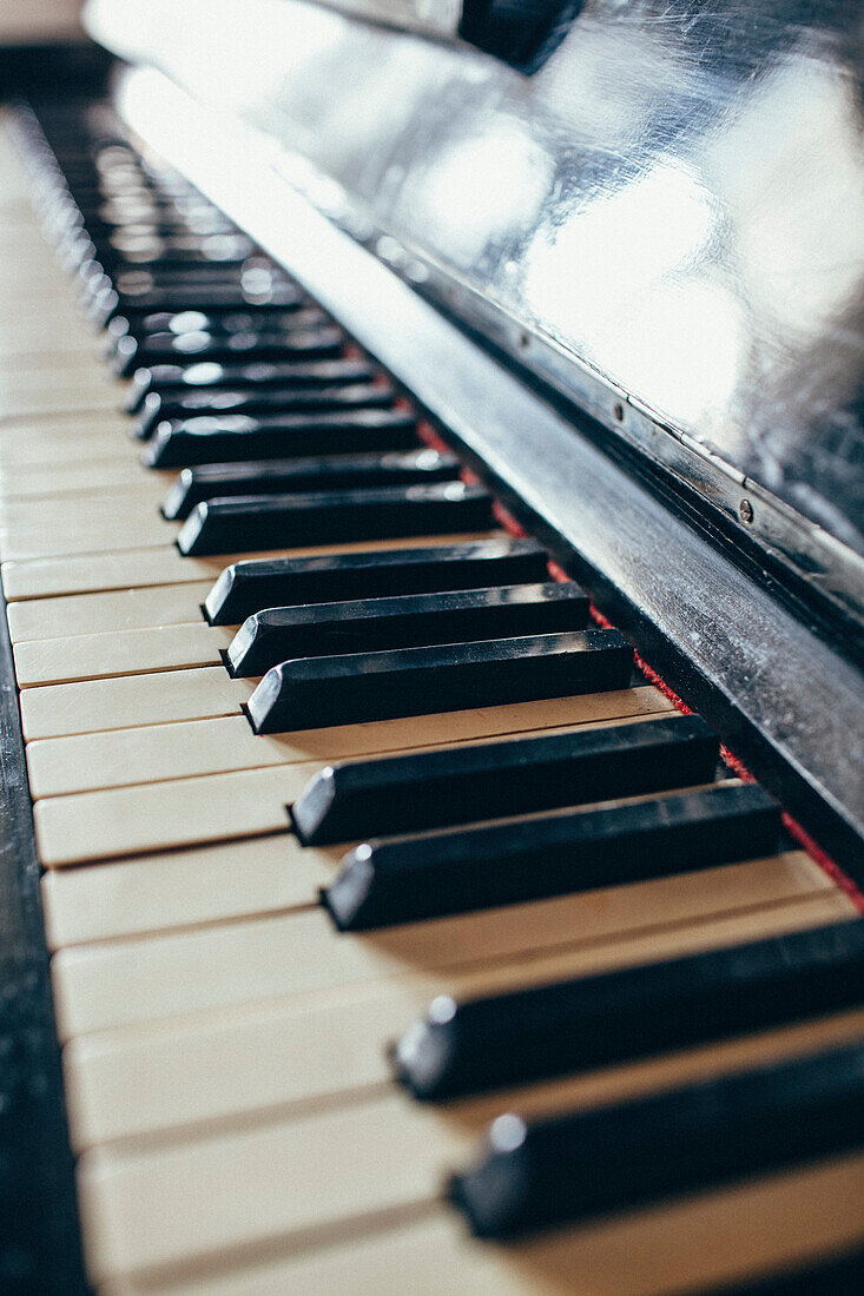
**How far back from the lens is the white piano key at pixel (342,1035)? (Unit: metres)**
I'd say 0.289 m.

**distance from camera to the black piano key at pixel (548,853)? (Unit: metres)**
It's roughly 0.318 m from the lens.

